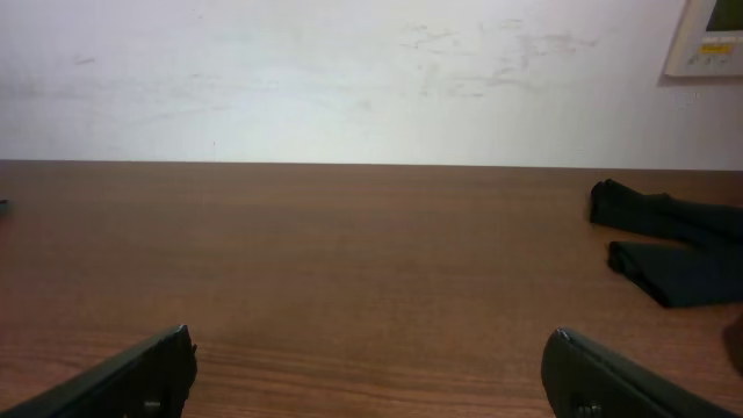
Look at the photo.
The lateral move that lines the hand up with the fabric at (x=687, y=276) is 30.2 cm right.
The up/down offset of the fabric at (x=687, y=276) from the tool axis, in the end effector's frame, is 13.6 cm down.
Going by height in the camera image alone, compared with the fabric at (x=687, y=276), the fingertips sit lower.
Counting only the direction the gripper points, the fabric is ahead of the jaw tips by 22.6 cm.
